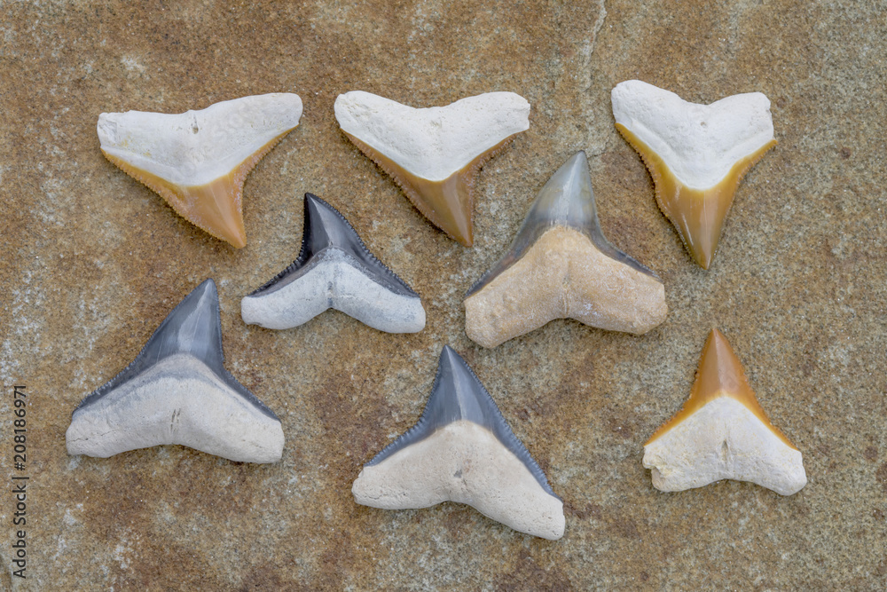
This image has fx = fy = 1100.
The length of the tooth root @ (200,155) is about 2.0cm.
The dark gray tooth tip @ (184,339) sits 11.2cm from the camera.
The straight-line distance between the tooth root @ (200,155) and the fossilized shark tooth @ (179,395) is 2.5cm.
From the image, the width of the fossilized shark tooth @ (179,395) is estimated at 1.8cm.
